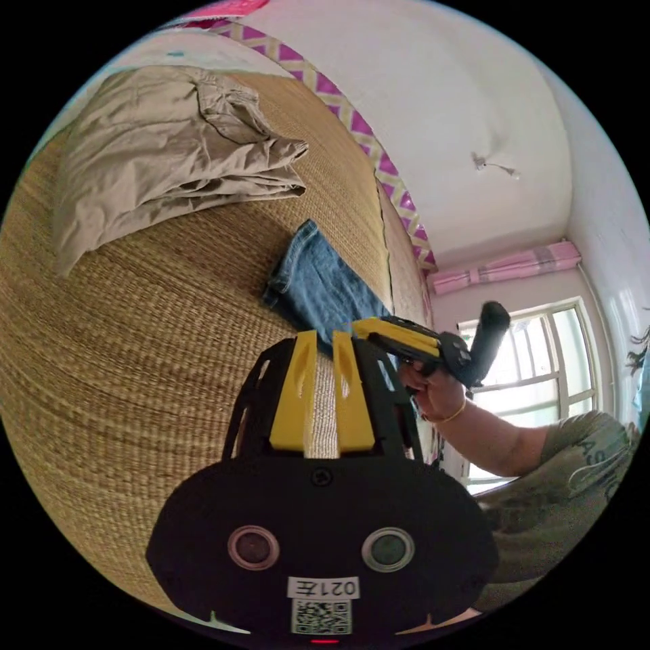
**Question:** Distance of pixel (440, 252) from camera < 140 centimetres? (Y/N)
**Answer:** N

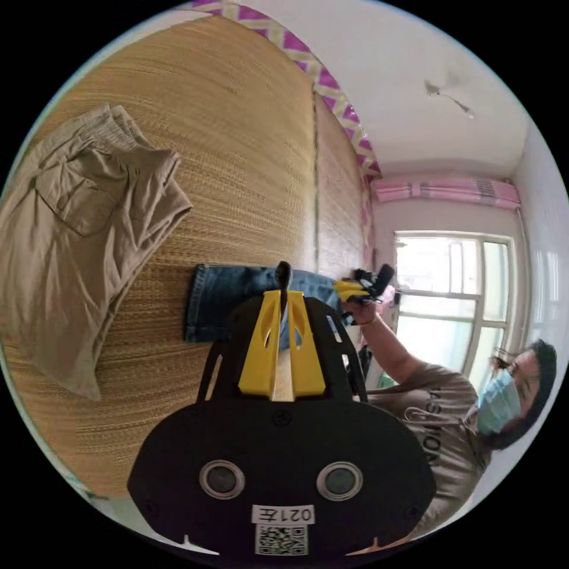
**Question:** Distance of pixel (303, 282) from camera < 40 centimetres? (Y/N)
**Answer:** N

